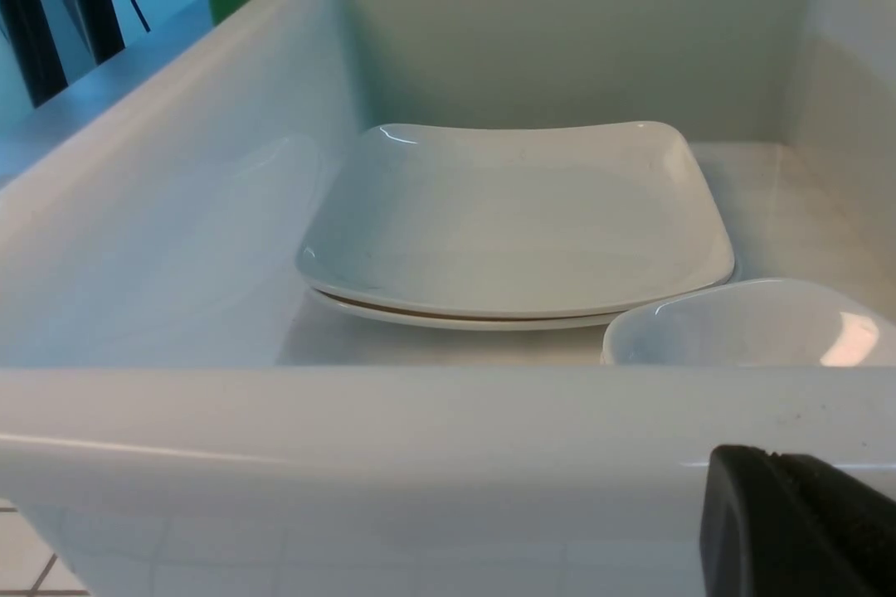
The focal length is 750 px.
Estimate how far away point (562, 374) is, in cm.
13.6
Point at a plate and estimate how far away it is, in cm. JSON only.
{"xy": [533, 225], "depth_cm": 46.9}
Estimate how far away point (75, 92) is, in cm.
79.5
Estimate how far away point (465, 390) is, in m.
0.134
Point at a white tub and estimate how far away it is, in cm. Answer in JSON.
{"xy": [216, 471], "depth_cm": 12.4}
